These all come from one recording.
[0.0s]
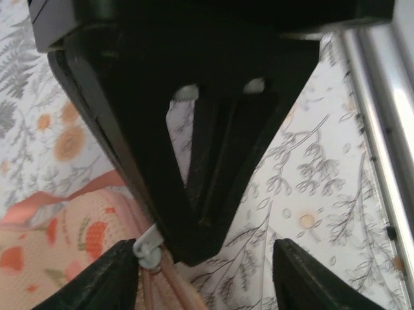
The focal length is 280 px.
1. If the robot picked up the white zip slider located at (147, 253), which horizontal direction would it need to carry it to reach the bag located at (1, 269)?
left
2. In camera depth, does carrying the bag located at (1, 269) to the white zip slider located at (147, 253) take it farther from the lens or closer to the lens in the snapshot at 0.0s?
closer
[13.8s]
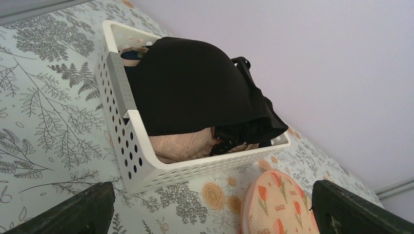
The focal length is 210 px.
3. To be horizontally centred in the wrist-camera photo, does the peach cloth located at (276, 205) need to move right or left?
left
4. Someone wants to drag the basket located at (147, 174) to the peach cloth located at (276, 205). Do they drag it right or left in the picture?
right
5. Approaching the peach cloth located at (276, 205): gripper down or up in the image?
down
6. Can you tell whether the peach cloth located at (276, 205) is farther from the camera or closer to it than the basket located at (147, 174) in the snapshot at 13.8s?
farther
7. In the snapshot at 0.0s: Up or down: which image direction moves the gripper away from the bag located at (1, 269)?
up
